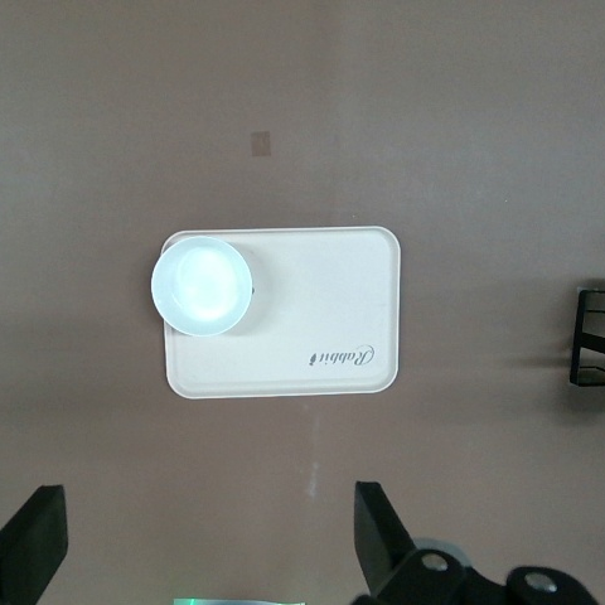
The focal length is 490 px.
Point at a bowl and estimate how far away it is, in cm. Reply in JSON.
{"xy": [202, 284], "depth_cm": 61.3}
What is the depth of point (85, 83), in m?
0.59
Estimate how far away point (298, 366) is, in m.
0.65
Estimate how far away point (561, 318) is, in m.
0.65
